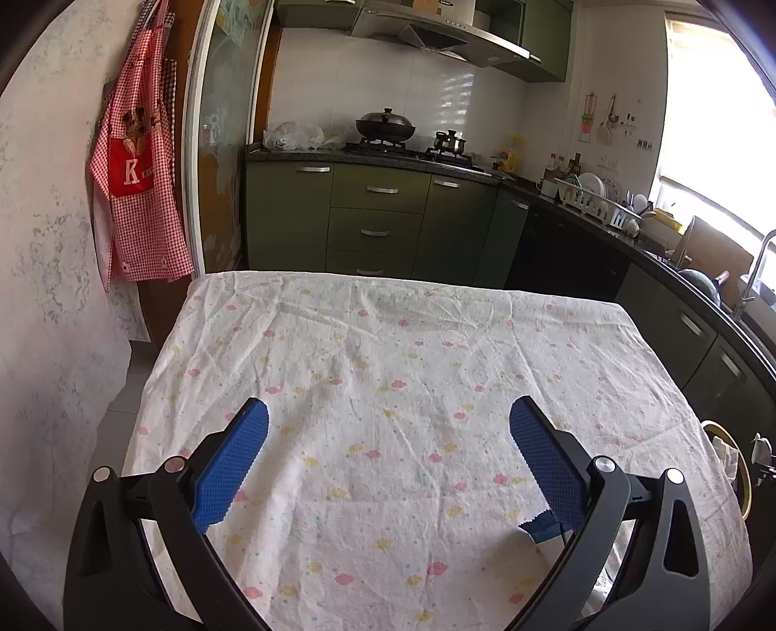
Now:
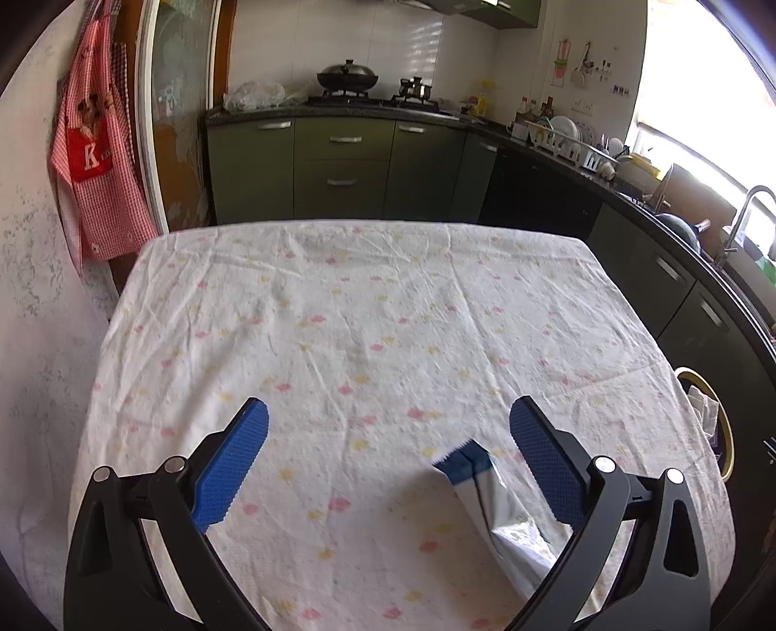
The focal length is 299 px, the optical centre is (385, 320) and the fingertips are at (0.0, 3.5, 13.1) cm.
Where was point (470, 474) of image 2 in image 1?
[558, 532]
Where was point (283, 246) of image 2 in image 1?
[356, 303]
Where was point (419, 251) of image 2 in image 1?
[485, 318]
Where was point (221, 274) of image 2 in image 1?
[289, 325]
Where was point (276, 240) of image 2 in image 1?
[348, 297]
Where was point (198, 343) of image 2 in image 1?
[269, 400]
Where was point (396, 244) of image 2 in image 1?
[464, 310]
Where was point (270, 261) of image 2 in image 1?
[342, 318]
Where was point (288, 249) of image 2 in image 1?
[361, 307]
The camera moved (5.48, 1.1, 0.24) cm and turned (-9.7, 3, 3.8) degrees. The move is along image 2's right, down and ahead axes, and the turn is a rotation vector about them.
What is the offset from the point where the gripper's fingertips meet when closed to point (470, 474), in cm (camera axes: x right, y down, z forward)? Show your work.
Same point in image 1: (558, 532)
Lens distortion: too large to triangulate
Depth by eye ≈ 13.7 cm
Right of the camera ≈ 4.5 cm
Down from the camera ≈ 8.0 cm
Offset = (right, down, depth) - fingertips = (4.5, 8.0, 13.7) - (0.0, 3.5, 13.1) = (4.5, 4.5, 0.6) cm
Between the fingers? no
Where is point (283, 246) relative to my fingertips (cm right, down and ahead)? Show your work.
Same point in image 1: (356, 303)
Lens distortion: too large to triangulate
Depth by eye ≈ 28.0 cm
Right of the camera ≈ -10.1 cm
Down from the camera ≈ -7.4 cm
Offset = (right, down, depth) - fingertips = (-10.1, -7.4, 28.0) - (0.0, 3.5, 13.1) = (-10.1, -10.9, 14.9) cm
Between the fingers? no
